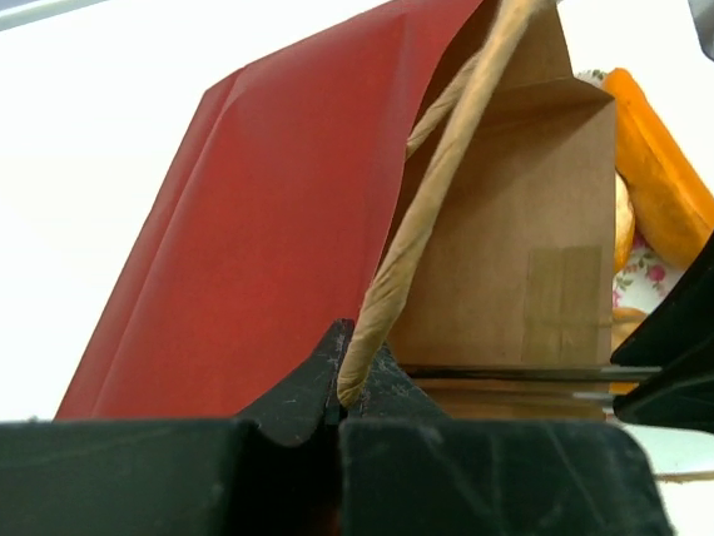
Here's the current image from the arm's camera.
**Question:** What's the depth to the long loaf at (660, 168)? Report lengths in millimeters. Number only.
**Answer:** 360

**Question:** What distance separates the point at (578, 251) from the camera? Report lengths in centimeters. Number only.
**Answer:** 26.4

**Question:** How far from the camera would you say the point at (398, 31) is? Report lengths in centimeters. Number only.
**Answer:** 17.5

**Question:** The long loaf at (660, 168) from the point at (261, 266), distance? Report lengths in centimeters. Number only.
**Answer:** 33.2

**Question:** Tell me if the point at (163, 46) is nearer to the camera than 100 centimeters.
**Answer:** yes

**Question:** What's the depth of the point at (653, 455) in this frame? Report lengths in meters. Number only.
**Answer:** 0.350

